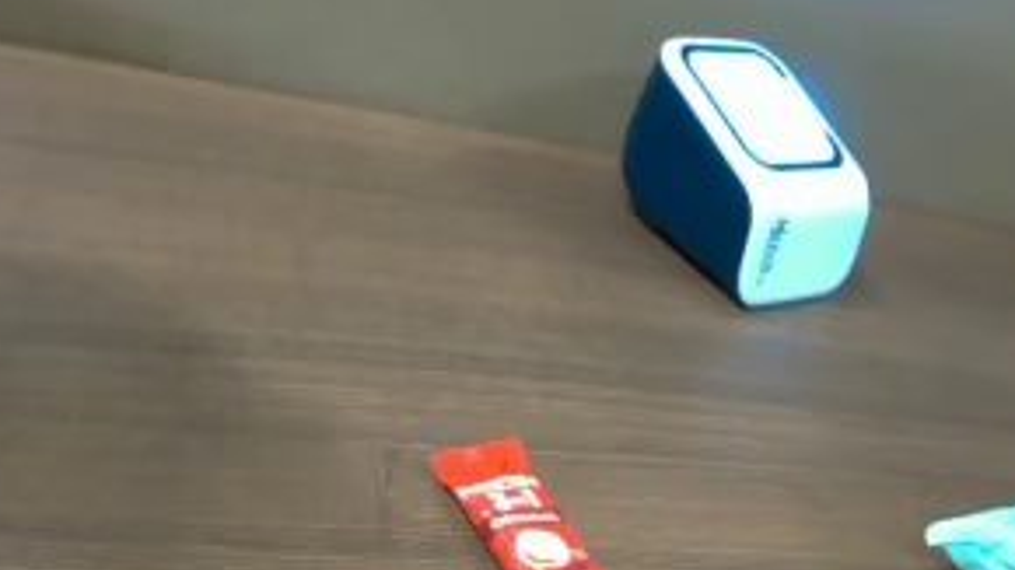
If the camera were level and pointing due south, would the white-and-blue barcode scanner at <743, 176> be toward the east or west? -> west
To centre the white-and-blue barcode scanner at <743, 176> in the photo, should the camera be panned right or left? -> right
